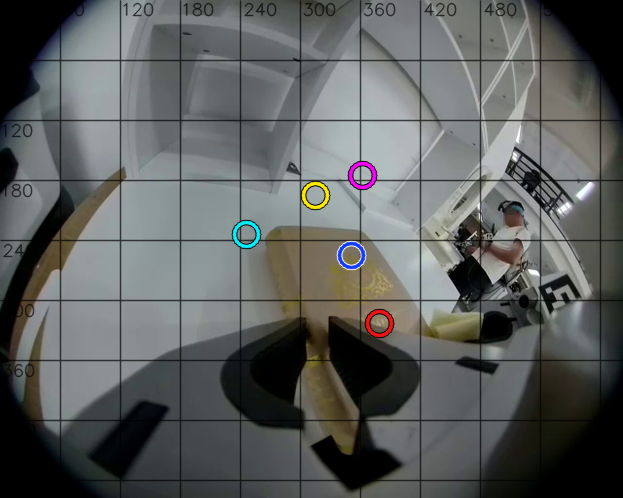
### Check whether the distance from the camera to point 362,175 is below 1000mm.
Yes.

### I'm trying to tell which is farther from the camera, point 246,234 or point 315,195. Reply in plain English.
Of point 246,234 and point 315,195, the camera is farther from point 315,195.

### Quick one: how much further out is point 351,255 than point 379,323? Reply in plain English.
The difference in camera distance, point 351,255 minus point 379,323, is 54mm.

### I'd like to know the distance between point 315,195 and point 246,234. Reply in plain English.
The estimated distance from point 246,234 to point 315,195 is 233mm.

